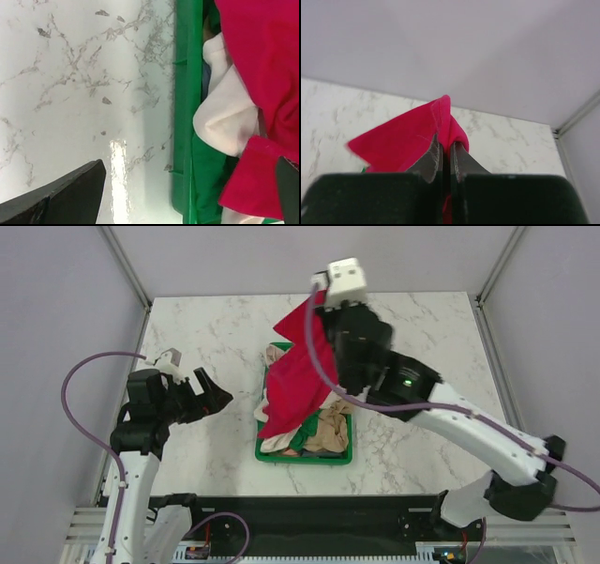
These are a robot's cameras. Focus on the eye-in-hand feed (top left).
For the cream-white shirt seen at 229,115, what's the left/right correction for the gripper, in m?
0.036 metres right

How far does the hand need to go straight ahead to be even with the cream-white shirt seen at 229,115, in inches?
3.8 inches

